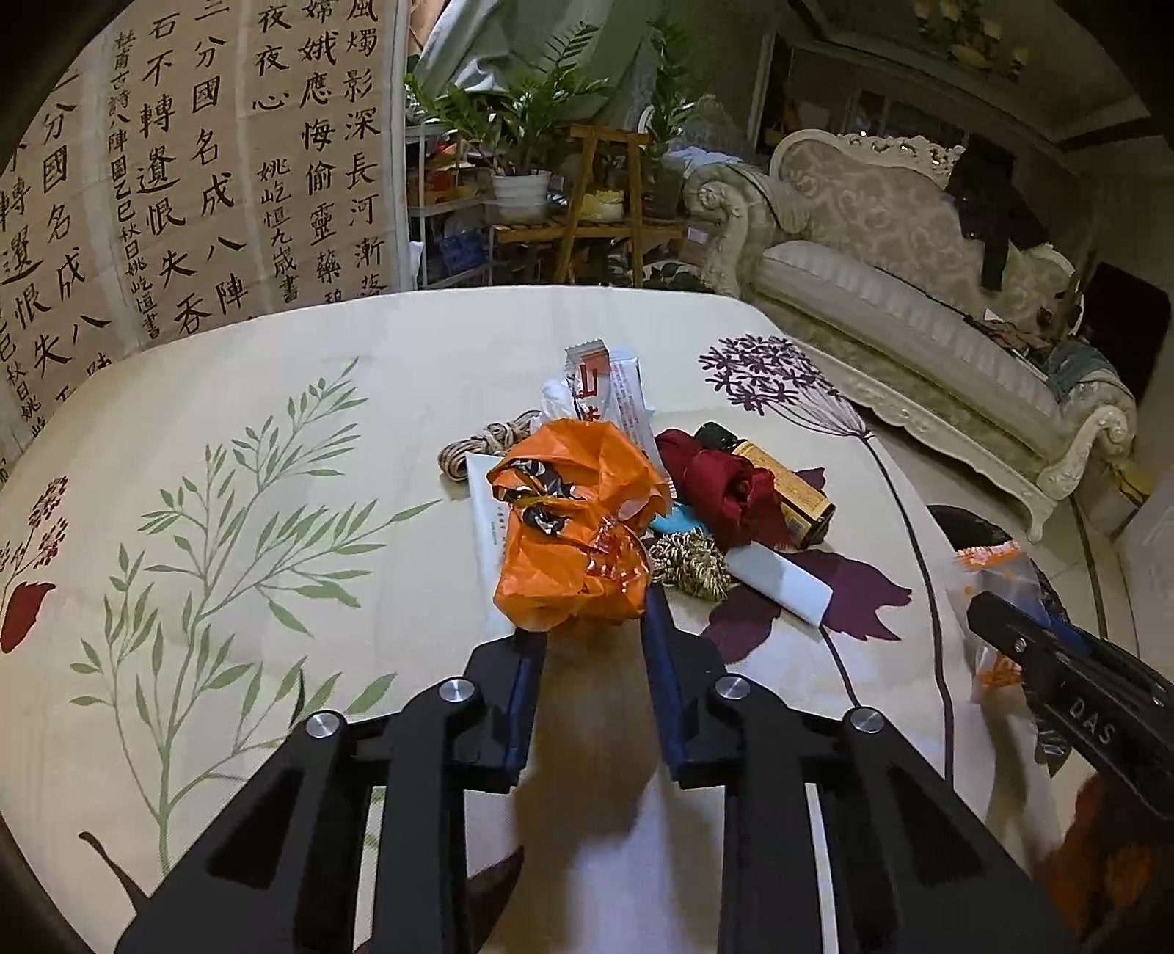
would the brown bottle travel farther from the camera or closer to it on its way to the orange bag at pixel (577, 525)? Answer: closer
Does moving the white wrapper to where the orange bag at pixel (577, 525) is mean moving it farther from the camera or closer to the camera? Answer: closer
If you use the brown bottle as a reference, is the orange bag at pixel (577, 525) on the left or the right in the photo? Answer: left
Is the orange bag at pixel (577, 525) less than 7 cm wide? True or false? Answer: true
